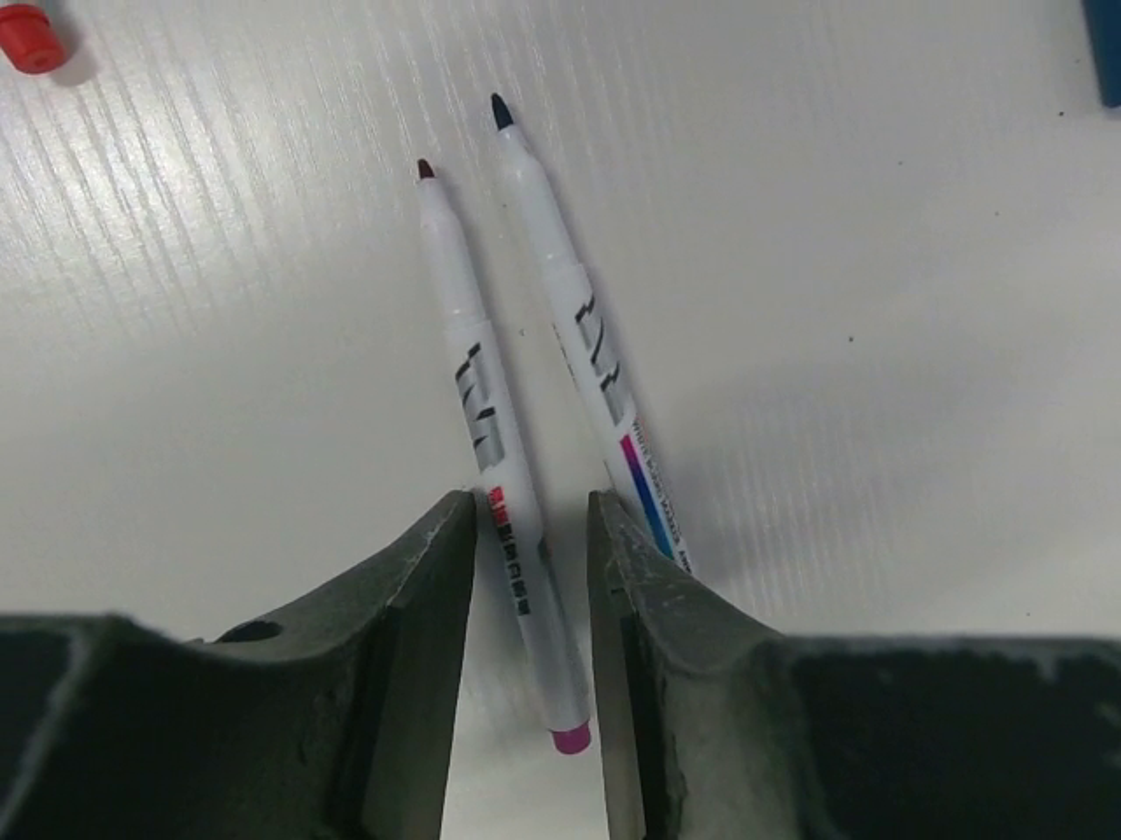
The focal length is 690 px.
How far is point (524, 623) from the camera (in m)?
0.15
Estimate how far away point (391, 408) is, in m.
0.15
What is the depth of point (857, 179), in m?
0.14
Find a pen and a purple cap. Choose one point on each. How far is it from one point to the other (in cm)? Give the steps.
Pen: pixel (473, 349), depth ≈ 14.2 cm
Purple cap: pixel (570, 742), depth ≈ 16.3 cm
Difference across the image ≈ 9.4 cm
Depth difference = 16.3 - 14.2 = 2.1 cm
Straight-line distance = sqrt(difference across the image^2 + depth difference^2) = sqrt(9.4^2 + 2.1^2) = 9.6 cm
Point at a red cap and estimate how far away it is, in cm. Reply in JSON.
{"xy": [32, 48], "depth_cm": 12.4}
